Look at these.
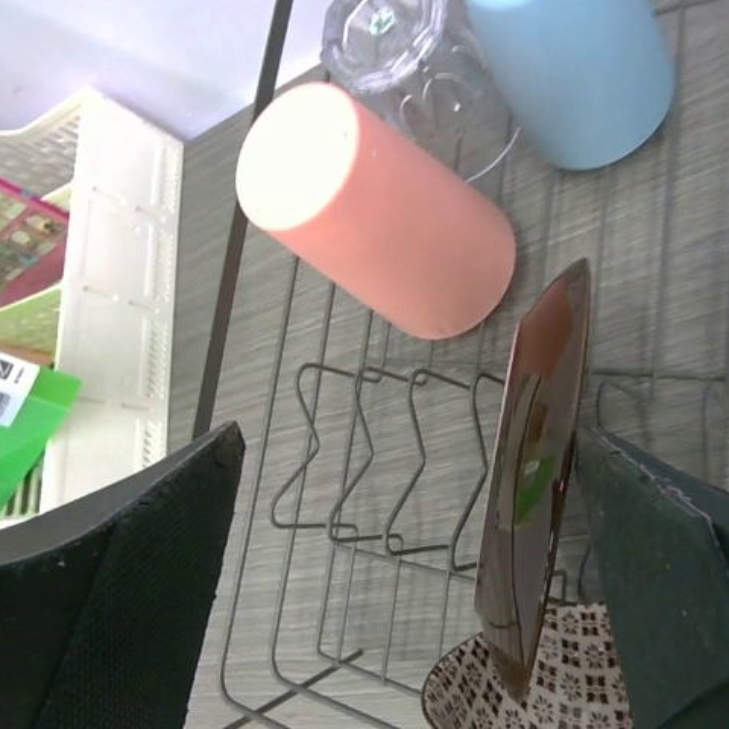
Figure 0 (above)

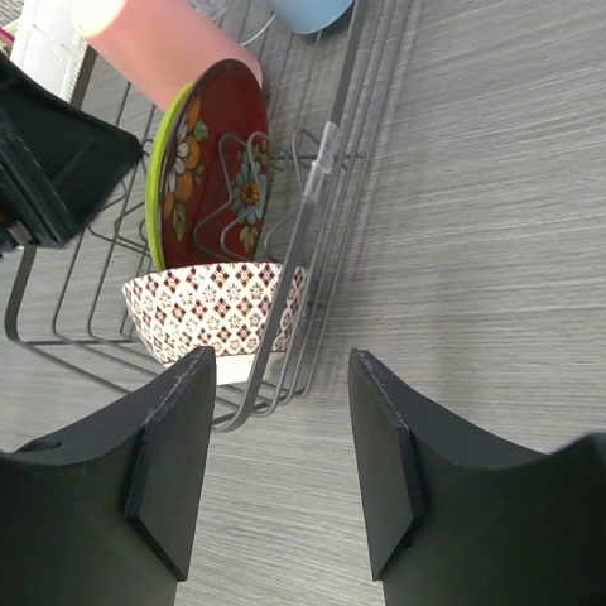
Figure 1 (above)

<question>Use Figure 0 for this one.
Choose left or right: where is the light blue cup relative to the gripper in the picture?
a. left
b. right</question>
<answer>b. right</answer>
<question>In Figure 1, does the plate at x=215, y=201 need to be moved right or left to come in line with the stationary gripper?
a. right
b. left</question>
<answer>a. right</answer>
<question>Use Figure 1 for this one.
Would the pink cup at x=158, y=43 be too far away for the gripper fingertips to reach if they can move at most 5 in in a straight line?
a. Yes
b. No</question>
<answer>a. Yes</answer>
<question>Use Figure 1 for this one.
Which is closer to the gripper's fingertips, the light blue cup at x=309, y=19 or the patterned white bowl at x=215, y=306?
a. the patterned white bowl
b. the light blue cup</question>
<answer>a. the patterned white bowl</answer>
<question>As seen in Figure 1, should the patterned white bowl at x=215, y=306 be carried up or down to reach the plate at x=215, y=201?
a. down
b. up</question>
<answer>b. up</answer>
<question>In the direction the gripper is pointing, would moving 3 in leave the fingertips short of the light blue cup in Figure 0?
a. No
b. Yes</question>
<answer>b. Yes</answer>
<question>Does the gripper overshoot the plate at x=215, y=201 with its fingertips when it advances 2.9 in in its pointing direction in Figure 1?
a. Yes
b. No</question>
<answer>b. No</answer>
